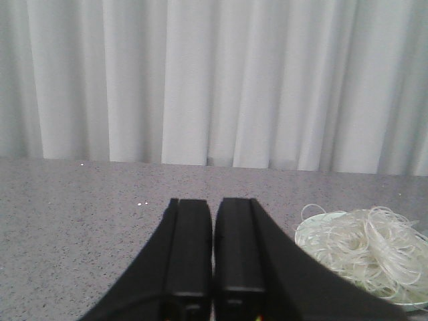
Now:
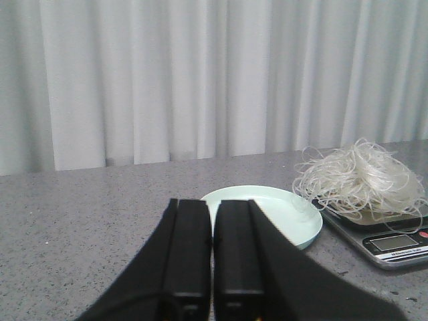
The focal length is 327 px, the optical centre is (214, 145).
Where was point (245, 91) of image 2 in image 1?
[362, 103]
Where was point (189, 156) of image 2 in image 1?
[289, 166]
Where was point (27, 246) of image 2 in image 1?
[134, 238]
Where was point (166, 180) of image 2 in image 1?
[264, 189]
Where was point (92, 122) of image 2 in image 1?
[199, 121]
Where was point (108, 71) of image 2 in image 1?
[220, 72]
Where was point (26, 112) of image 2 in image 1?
[144, 106]
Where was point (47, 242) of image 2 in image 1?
hidden
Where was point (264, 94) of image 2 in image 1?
[386, 108]
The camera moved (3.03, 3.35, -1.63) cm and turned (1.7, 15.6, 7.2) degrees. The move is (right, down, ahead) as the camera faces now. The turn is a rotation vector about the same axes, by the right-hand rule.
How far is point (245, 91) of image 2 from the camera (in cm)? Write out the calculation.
Match in image 1: (362, 103)
Lens distortion: small
Corrected for the turn = (362, 103) rotated by (-1.7, -15.6, -7.2) degrees = (259, 104)
Shift in x = 259 - 245 = 14 px
Pixels from centre = 259 - 214 = 45 px
Depth = (focal length * move right - pixels from centre * move ahead) / shift = (327 * 3.03 - 45 * (-1.63)) / 14 = (990.81 - (-73.35)) / 14 = 1064.16 / 14 = 76.0 cm
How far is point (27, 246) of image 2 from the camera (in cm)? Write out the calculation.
Match in image 1: (134, 238)
Lens distortion: small
Corrected for the turn = (134, 238) rotated by (-1.7, -15.6, -7.2) degrees = (44, 276)
Shift in y = 276 - 246 = 30 px
Pixels from centre = 276 - 145 = 131 px
Depth = (focal length * move down - pixels from centre * move ahead) / shift = (327 * 3.35 - 131 * (-1.63)) / 30 = (1095.45 - (-213.53)) / 30 = 1308.98 / 30 = 43.6 cm
